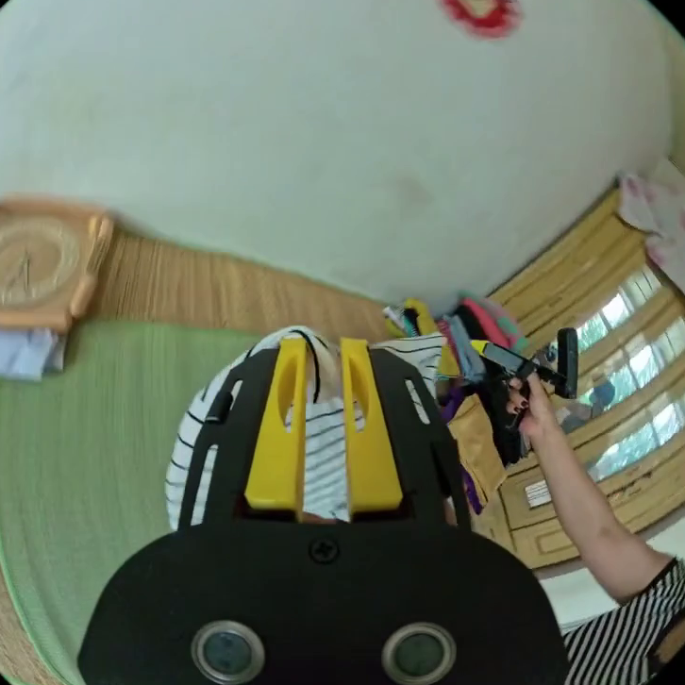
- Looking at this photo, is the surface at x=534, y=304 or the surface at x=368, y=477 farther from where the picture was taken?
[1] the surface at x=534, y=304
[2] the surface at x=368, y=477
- 1
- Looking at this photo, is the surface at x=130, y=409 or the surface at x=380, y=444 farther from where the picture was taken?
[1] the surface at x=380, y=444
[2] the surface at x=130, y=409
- 2
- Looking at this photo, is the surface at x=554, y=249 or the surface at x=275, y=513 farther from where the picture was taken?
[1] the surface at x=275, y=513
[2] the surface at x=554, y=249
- 2
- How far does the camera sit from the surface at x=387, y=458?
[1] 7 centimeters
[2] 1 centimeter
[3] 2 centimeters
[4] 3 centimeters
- 1
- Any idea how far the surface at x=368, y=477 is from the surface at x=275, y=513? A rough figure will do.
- 3 centimeters
